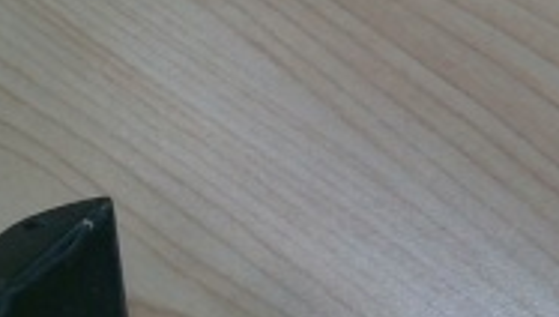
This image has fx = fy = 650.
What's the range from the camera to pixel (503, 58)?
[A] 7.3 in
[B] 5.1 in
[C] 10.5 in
B
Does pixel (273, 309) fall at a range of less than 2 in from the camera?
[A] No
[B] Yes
A
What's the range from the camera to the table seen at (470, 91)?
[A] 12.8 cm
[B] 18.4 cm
A
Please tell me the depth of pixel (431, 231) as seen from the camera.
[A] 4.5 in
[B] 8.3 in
A
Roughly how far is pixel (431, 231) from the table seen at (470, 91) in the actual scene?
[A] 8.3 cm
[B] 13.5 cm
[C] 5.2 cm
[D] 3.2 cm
D
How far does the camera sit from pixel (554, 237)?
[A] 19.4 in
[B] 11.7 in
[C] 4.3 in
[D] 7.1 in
C
